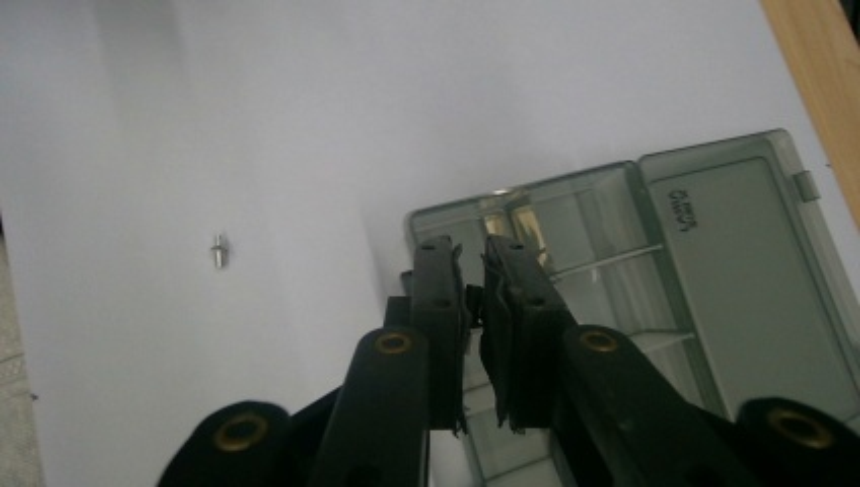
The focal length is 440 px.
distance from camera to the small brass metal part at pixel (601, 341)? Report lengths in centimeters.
approximately 8.5 cm
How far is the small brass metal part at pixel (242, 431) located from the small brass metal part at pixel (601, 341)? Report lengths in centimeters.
approximately 6.5 cm
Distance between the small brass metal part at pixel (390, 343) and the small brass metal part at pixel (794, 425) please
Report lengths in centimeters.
approximately 6.8 cm
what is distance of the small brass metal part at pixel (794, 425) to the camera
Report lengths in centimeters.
approximately 6.9 cm
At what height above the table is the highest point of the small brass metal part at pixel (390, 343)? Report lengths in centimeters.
approximately 16.1 cm
